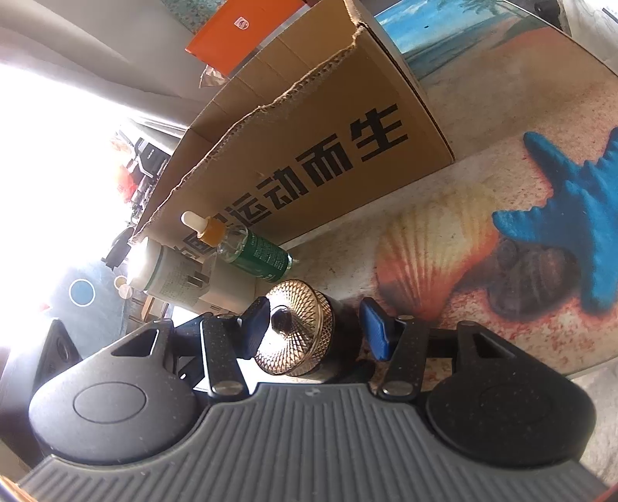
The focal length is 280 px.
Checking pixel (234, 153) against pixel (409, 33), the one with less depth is pixel (234, 153).
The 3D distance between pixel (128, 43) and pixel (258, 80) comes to 54.5 in.
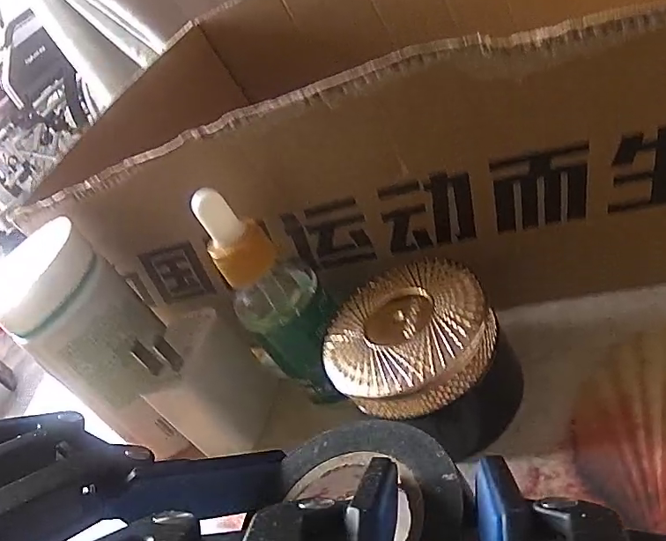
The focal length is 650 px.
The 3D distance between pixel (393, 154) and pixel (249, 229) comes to 2.2 in.
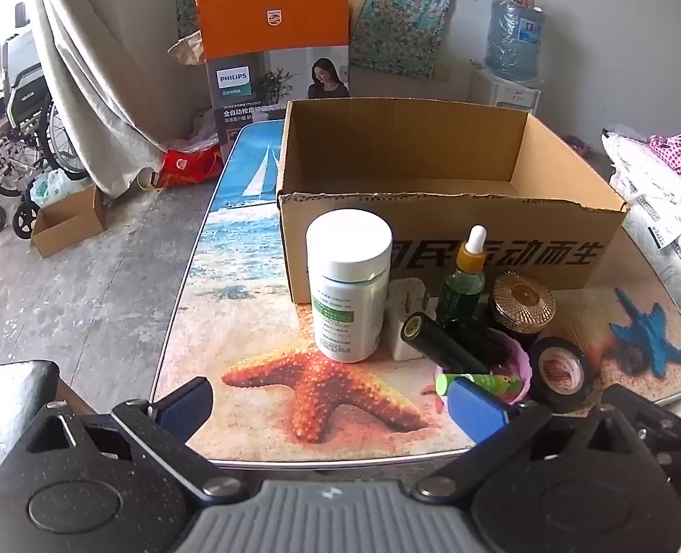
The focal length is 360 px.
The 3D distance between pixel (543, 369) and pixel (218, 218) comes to 15.0 in.
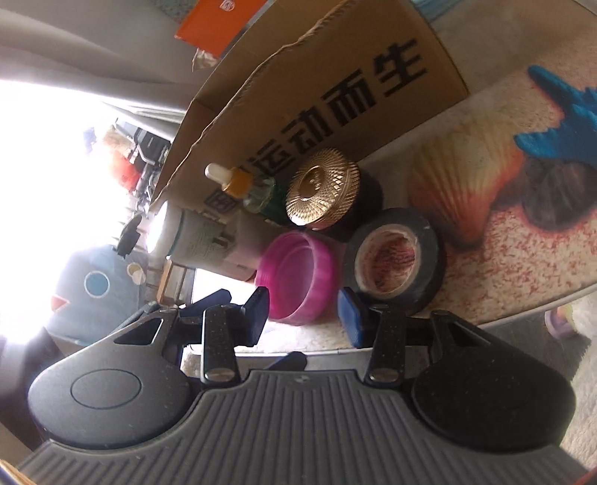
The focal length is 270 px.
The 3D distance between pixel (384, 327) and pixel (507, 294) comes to 3.4 in.
